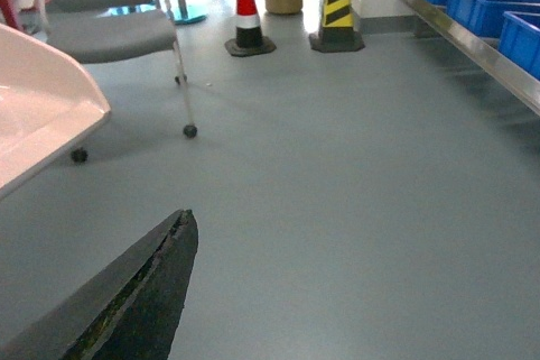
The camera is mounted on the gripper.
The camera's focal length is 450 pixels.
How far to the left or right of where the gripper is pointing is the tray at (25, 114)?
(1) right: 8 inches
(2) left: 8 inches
2
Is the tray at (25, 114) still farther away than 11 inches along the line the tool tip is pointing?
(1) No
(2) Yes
1
